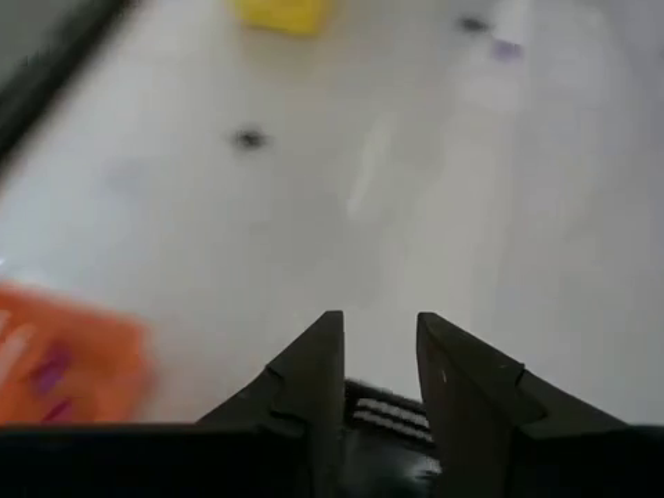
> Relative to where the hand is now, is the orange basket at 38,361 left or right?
Left
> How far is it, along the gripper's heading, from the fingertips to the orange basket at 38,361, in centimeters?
16.5 centimeters
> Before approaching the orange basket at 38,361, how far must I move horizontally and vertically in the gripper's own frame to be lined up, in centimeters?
22.0 centimeters to the left, 11.9 centimeters down
